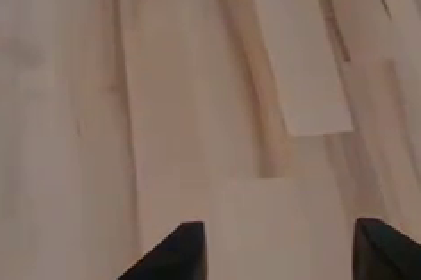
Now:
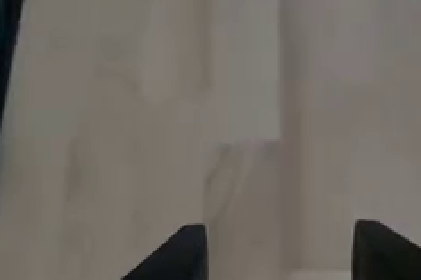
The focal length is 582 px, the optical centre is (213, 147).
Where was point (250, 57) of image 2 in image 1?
out of view
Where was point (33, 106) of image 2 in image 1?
out of view
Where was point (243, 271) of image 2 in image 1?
out of view
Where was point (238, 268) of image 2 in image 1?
out of view
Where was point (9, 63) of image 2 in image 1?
out of view
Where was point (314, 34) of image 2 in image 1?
out of view
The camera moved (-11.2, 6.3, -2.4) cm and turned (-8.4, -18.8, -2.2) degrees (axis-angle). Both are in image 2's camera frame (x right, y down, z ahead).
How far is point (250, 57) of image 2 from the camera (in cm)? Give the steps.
Same point in image 1: out of view, so can't triangulate
Estimated depth ≈ 37.8 cm
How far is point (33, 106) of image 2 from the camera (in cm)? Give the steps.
Same point in image 1: out of view, so can't triangulate
Estimated depth ≈ 40.6 cm
